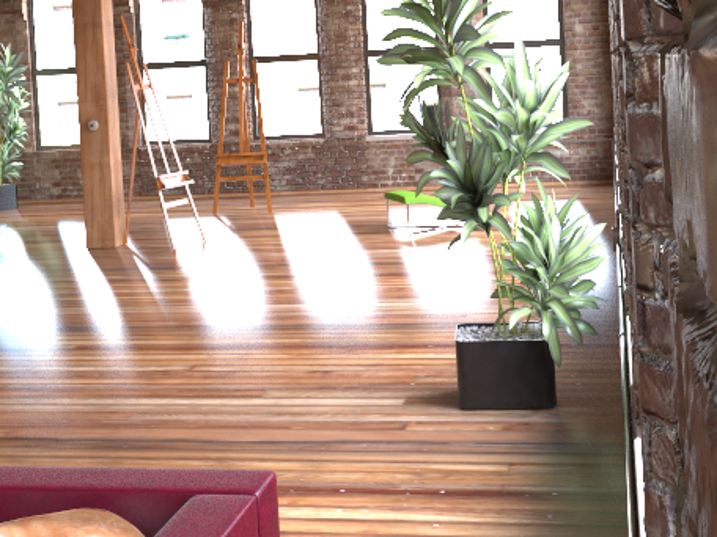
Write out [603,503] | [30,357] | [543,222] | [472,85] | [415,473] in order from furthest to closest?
1. [30,357]
2. [543,222]
3. [472,85]
4. [415,473]
5. [603,503]

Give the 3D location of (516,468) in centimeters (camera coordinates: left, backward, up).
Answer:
(-58, -537, -74)

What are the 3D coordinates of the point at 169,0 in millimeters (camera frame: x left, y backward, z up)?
(2411, -17429, 3408)

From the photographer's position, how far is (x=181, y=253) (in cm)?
1211

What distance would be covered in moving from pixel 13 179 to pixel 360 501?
13832 mm

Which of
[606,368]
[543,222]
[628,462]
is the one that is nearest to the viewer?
[628,462]

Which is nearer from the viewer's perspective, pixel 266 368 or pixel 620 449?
pixel 620 449

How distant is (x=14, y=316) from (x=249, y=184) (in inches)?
266

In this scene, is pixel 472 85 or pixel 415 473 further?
pixel 472 85

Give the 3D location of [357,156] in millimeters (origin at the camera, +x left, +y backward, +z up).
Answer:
(10, -17116, 1382)

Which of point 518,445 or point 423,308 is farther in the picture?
point 423,308

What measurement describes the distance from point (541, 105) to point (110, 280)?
218 inches

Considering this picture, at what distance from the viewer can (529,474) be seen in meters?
5.28

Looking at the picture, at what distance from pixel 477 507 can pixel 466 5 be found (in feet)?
7.57

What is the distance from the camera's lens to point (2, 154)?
17.9 m

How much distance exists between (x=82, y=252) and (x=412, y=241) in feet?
9.82

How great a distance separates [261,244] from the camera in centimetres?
1250

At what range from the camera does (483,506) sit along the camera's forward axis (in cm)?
494

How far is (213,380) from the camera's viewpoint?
23.2ft

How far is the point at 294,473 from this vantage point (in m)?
5.42

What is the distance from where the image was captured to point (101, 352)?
7.91m

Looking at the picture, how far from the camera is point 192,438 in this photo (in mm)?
5975

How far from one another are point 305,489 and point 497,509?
2.41 ft
